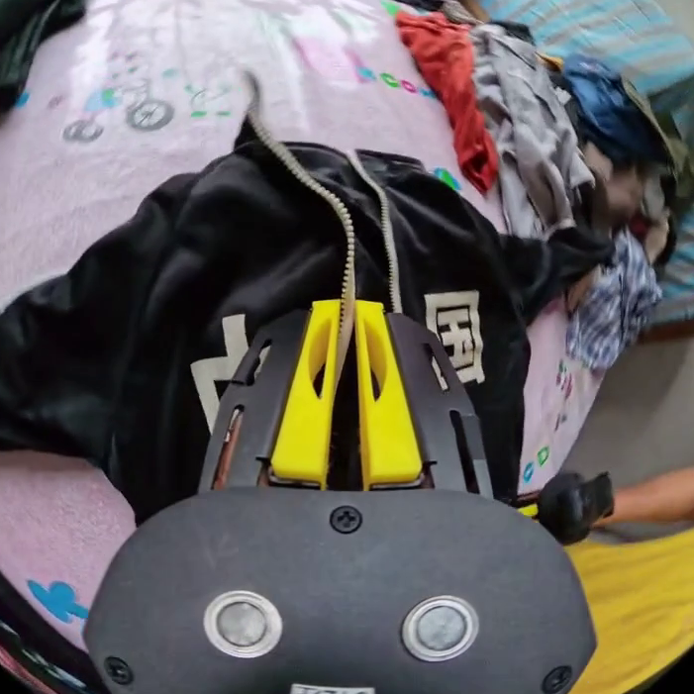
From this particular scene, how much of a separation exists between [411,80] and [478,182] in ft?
0.813

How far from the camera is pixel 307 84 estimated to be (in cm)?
26.9

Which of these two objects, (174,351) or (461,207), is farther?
(461,207)

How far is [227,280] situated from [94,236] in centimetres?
14.1

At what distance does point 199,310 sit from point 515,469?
464mm

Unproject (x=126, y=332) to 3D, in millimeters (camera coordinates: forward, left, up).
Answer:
(160, 156, 6)

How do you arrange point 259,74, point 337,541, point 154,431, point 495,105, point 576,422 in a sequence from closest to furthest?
point 337,541 < point 154,431 < point 259,74 < point 495,105 < point 576,422

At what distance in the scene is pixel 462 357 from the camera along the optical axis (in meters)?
0.336

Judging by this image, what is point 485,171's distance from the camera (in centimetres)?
40.3

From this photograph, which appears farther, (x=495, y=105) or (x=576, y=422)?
(x=576, y=422)

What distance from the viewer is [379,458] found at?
0.069m

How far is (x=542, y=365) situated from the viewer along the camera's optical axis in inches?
19.62

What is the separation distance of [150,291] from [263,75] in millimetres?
321

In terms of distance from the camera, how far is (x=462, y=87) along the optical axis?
13.20 inches

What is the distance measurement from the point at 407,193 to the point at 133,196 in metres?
0.287

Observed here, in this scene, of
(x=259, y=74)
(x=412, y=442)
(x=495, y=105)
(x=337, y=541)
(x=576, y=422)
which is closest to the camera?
(x=337, y=541)

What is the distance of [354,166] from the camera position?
0.852 ft

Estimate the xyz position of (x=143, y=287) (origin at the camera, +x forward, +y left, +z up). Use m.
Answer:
(0.163, 0.145, 0.038)

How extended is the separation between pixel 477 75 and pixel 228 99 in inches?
20.24

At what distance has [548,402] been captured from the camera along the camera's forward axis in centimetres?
51.1

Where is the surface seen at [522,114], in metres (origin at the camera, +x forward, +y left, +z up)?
(0.365, -0.364, 0.450)

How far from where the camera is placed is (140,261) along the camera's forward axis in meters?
0.158

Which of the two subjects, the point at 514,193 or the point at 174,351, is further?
the point at 514,193
